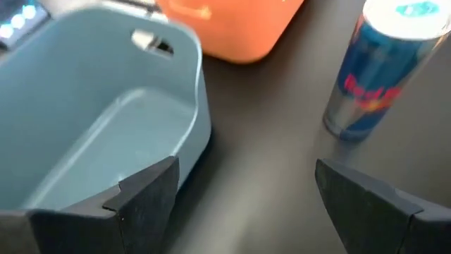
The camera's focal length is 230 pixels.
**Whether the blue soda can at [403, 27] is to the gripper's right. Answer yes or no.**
Yes.

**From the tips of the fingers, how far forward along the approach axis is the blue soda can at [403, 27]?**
About 0.055m, forward only.

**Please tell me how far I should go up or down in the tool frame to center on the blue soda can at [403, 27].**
The gripper should go 0.067m up.

